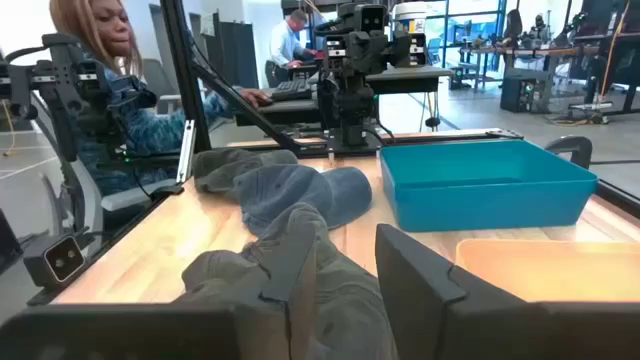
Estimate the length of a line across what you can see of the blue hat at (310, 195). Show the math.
True size ≈ 21.5 cm
Edges: (239, 203), (371, 190)
Size in pixels = √((371 − 239)² + (203 − 190)²) = 133 px
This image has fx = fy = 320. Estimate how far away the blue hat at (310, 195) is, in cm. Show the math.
Depth = focal length × true size / size in pixels = 320 × 21.5 / 133 = 51.7 cm
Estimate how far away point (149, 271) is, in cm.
40.1
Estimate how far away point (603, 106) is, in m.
3.82
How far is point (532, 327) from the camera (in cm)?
4.1
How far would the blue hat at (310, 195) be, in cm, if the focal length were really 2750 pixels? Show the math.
Depth = focal length × true size / size in pixels = 2750 × 21.5 / 133 = 444.5 cm
